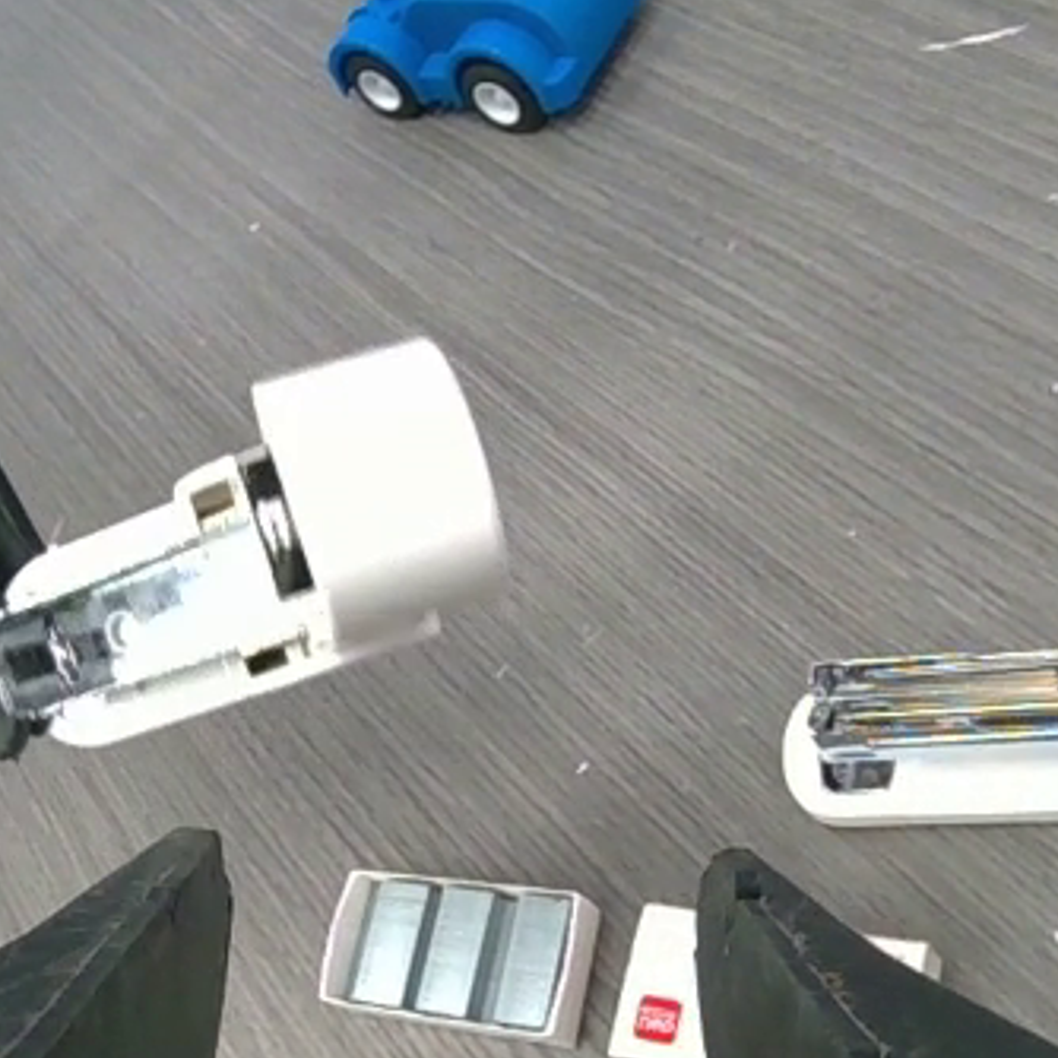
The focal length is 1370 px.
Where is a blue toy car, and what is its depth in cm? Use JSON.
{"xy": [479, 33], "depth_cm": 38.0}
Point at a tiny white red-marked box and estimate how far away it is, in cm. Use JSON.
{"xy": [657, 1015], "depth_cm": 25.5}
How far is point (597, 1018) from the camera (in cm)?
27.8
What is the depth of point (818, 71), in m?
0.36
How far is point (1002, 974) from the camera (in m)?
0.25
